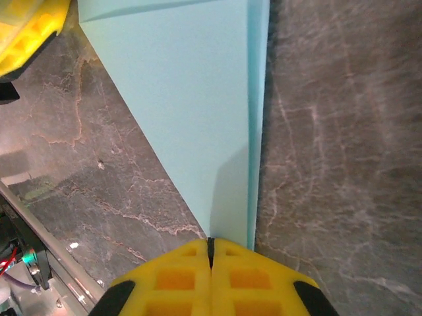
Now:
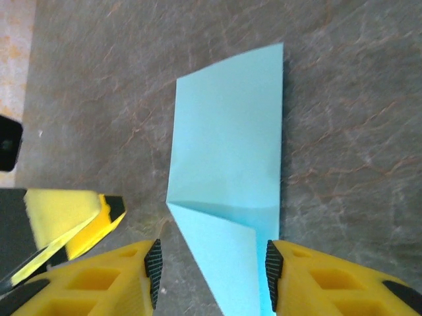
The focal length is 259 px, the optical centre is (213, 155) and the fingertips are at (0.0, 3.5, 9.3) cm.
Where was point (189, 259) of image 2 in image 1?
[121, 117]
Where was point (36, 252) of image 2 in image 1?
out of view
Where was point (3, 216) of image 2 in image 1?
out of view
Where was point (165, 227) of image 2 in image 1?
[84, 72]
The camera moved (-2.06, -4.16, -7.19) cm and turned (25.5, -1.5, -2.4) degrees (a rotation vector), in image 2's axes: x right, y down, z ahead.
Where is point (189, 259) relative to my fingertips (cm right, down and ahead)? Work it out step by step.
In image 1: (121, 117)
Lens distortion: small
Without the rotation = (121, 117) rotated by (-25.5, 1.5, 2.4) degrees = (125, 231)
Shift in x = 125 - 189 = -64 px
Pixels from centre = 125 - 213 = -88 px
Depth = (focal length * move right - pixels from centre * move ahead) / shift = (259 * (-2.06) - (-88) * (-7.19)) / (-64) = (-533.54 - 632.72) / (-64) = -1166.26 / (-64) = 18.2 cm
Right of the camera = (x - centre x) * depth / focal length = (189 - 213) * 18.2 / 259 = -1.7 cm
Down from the camera = (y - centre y) * depth / focal length = (259 - 155) * 18.2 / 259 = 7.3 cm
Offset = (right, down, depth) - fingertips = (-1.7, 7.3, 18.2) - (0.0, 3.5, 9.3) = (-1.7, 3.8, 8.9) cm
Between the fingers? no
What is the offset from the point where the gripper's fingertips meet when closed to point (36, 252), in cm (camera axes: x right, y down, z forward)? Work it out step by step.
In image 1: out of view, so can't triangulate
Estimated depth: about 13.8 cm
Right of the camera: about -9.6 cm
Down from the camera: about 5.2 cm
Offset = (right, down, depth) - fingertips = (-9.6, 5.2, 13.8) - (0.0, 3.5, 9.3) = (-9.6, 1.7, 4.5) cm
Between the fingers? no
